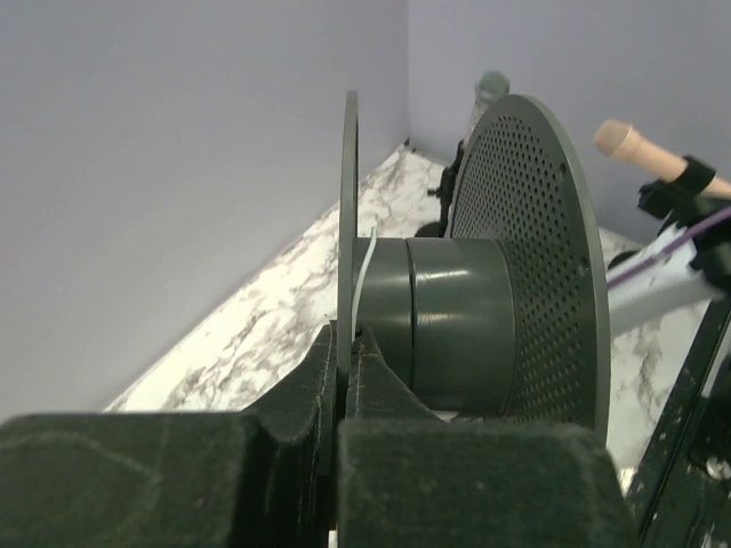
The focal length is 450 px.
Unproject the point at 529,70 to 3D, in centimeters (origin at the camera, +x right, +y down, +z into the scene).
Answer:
(29.5, -38.3, 81.3)

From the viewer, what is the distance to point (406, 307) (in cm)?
15.5

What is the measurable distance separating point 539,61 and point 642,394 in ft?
1.93

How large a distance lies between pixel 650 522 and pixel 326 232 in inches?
28.33

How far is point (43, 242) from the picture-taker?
549 millimetres

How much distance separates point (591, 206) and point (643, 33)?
74.0 cm

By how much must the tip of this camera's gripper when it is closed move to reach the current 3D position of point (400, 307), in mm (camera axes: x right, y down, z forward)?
(17, -9, 6)

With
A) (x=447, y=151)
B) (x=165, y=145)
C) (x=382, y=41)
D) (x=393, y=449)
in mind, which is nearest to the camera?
(x=393, y=449)

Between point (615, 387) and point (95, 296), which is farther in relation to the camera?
point (615, 387)

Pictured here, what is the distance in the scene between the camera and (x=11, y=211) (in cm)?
50.5

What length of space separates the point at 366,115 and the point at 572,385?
0.90 m

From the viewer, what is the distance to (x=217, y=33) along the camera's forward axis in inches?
23.53

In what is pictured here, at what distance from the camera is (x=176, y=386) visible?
75.8cm

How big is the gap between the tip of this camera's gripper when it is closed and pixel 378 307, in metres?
0.01

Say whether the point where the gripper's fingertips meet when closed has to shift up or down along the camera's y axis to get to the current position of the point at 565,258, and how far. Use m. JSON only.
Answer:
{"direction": "up", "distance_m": 0.024}

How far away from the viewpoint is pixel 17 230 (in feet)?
1.70

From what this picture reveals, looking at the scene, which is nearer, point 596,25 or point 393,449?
point 393,449

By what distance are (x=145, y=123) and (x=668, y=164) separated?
709 mm

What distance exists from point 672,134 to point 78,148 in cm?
87.8

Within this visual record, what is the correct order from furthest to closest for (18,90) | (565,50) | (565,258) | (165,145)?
(565,50) > (165,145) > (18,90) > (565,258)

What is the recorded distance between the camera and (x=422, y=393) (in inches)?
6.32

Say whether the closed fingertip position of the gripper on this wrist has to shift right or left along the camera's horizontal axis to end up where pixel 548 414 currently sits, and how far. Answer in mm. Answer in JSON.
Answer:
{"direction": "right", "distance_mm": 59}

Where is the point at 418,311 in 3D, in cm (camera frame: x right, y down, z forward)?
(1.7, 1.1, 15.5)

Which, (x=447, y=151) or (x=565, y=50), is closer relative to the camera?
(x=565, y=50)

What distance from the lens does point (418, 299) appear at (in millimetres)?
156

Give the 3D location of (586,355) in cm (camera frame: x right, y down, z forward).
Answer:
(5.5, 1.9, 11.3)

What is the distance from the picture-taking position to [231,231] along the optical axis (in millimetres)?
791
